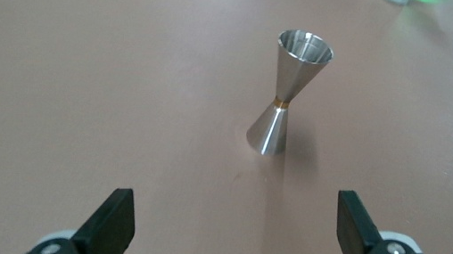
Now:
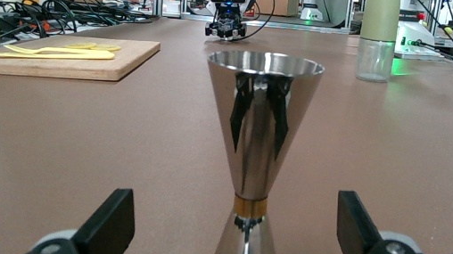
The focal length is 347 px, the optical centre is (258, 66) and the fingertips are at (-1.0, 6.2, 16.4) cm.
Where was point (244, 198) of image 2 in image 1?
[279, 99]
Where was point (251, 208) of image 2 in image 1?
[281, 105]
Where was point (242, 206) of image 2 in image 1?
[277, 103]
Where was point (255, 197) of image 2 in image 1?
[285, 99]
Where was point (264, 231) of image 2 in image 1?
[285, 115]
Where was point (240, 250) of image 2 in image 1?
[271, 122]
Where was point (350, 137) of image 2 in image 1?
[352, 56]
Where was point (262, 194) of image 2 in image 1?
[288, 99]
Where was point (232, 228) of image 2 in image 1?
[270, 110]
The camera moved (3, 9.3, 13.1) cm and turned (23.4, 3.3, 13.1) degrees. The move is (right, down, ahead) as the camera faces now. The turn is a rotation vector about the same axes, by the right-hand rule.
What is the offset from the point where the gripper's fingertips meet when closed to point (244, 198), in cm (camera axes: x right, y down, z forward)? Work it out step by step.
Same point in image 1: (279, 99)
Lens distortion: small
Corrected for the turn = (279, 99) rotated by (-23.4, -3.3, -13.1) degrees = (286, 251)
Disparity in y = 251 - 198 = 53 px
Pixels from centre = 251 - 66 = 185 px
Depth = (focal length × move down - pixels from centre × move ahead) / disparity = (347 × 9.3 - 185 × 13.1) / 53 = (3227.1 - 2423.5) / 53 = 803.6 / 53 = 15.2 cm
Right of the camera = (x - centre x) × depth / focal length = (244 - 258) × 15.2 / 347 = -0.6 cm
Down from the camera = (y - centre y) × depth / focal length = (198 - 66) × 15.2 / 347 = 5.8 cm
From the fingertips = (right, down, depth) - fingertips = (-0.6, 5.8, 15.2) - (-1.0, 6.2, 16.4) = (0.4, -0.4, -1.2) cm
Between the fingers? yes
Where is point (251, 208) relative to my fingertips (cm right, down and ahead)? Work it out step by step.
Same point in image 1: (281, 105)
Lens distortion: small
Corrected for the turn = (281, 105) rotated by (-23.4, -3.3, -13.1) degrees = (290, 258)
Disparity in y = 258 - 208 = 50 px
Pixels from centre = 258 - 66 = 192 px
Depth = (focal length × move down - pixels from centre × move ahead) / disparity = (347 × 9.3 - 192 × 13.1) / 50 = (3227.1 - 2515.2) / 50 = 711.9 / 50 = 14.2 cm
Right of the camera = (x - centre x) × depth / focal length = (251 - 258) × 14.2 / 347 = -0.3 cm
Down from the camera = (y - centre y) × depth / focal length = (208 - 66) × 14.2 / 347 = 5.8 cm
From the fingertips = (right, down, depth) - fingertips = (-0.3, 5.8, 14.2) - (-1.0, 6.2, 16.4) = (0.7, -0.4, -2.2) cm
Between the fingers? yes
